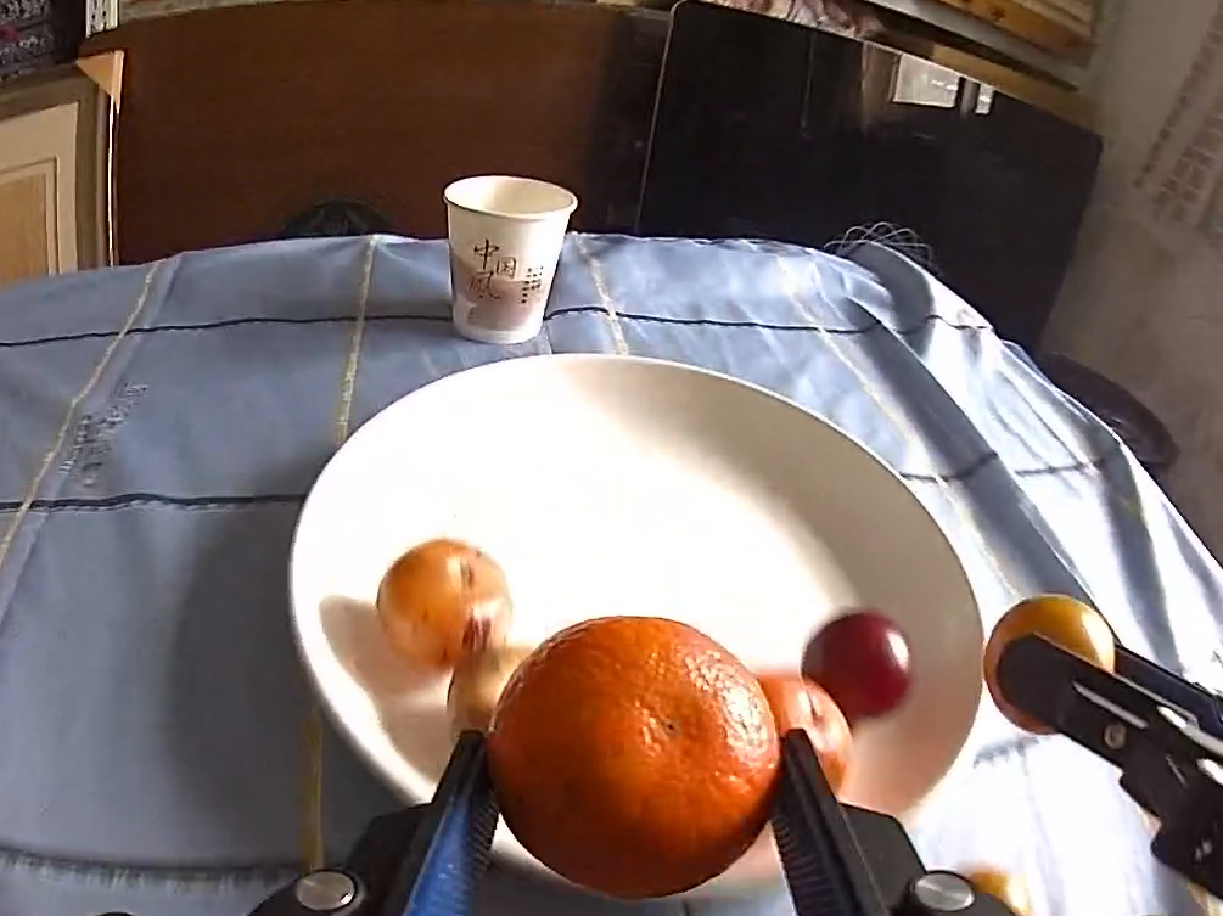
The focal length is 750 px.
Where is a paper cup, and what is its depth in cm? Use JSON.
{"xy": [504, 222], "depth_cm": 35.4}
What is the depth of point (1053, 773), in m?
0.266
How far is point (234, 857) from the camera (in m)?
0.189
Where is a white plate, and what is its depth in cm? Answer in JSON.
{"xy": [626, 485], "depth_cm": 33.3}
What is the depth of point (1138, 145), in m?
1.111
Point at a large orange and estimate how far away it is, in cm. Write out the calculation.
Position in the image: (632, 743)
Edge pixels: (492, 726), (772, 785)
Apparent size = √((772 − 492)² + (785 − 726)²) = 286 px
Actual size ≈ 4.4 cm
Distance = focal length × actual size / apparent size = 750 × 4.4 / 286 = 11.5 cm
